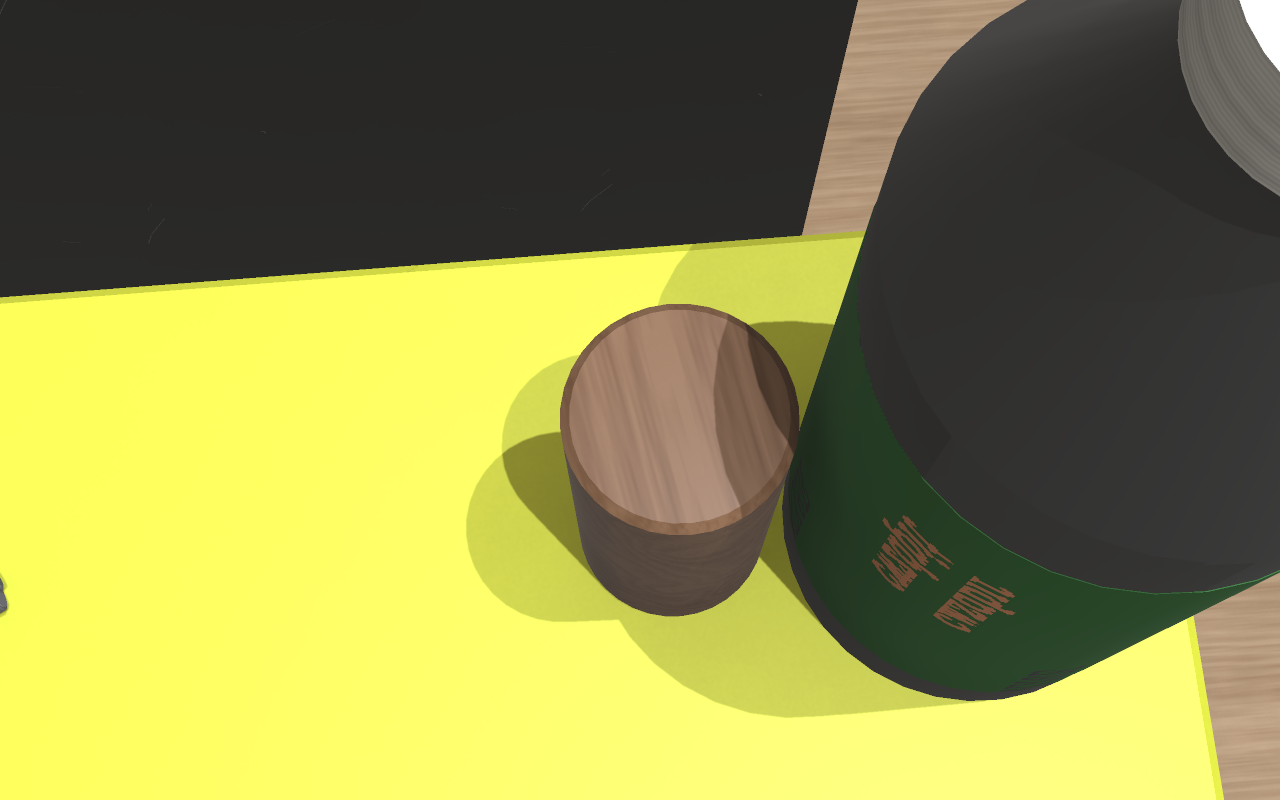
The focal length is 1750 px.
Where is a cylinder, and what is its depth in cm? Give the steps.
Position in the image: (677, 454)
Opposite edges: (560, 420), (779, 494)
Size in the image = √((779 − 560)² + (494 − 420)²) = 231 px
True size ≈ 3.1 cm
Distance = focal length × true size ÷ size in the image = 1750 × 3.1 ÷ 231 = 23.5 cm
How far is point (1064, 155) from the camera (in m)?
0.157
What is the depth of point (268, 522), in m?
0.311
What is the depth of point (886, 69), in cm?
128.4
